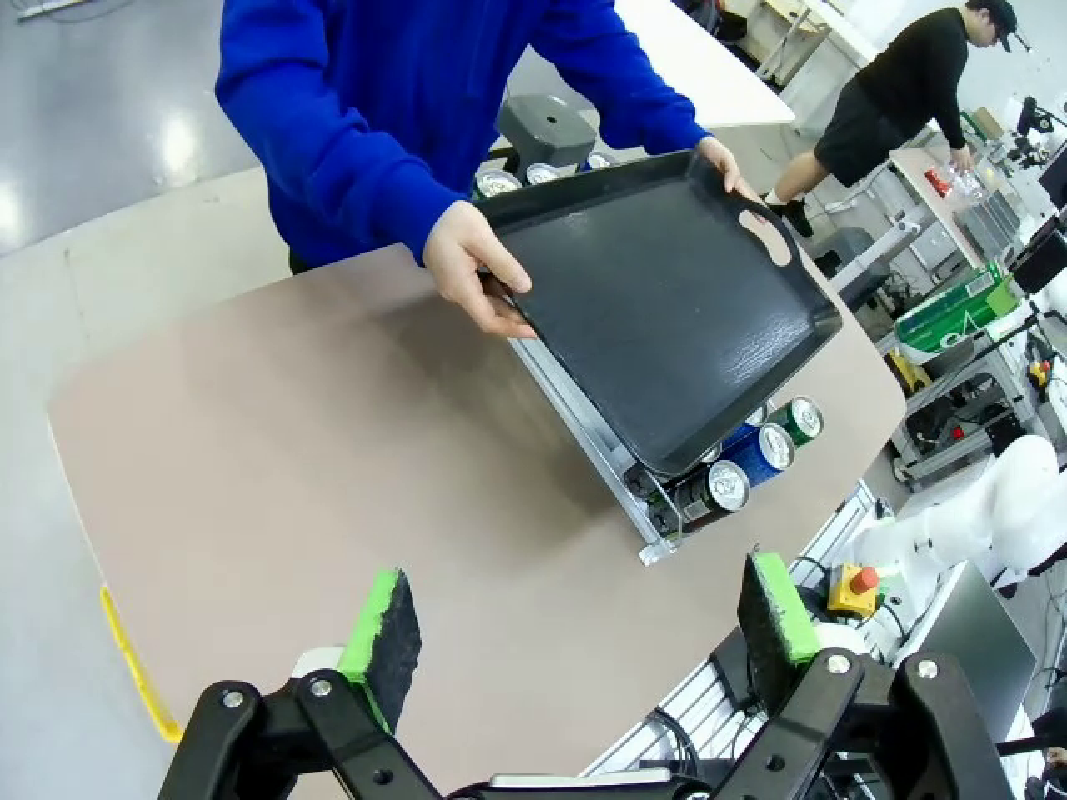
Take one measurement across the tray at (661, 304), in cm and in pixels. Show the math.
Physical size ≈ 29.0 cm
Opposite edges: (578, 176), (757, 403)
Apparent size = √((757 − 578)² + (403 − 176)²) = 289 px
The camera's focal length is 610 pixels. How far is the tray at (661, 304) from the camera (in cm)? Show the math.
Depth = focal length × physical size ÷ apparent size = 610 × 29.0 ÷ 289 = 61.2 cm
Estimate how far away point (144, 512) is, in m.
0.461
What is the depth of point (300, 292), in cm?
61.2
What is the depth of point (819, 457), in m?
0.821
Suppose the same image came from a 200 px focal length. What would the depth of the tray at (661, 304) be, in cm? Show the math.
Depth = focal length × physical size ÷ apparent size = 200 × 29.0 ÷ 289 = 20.1 cm
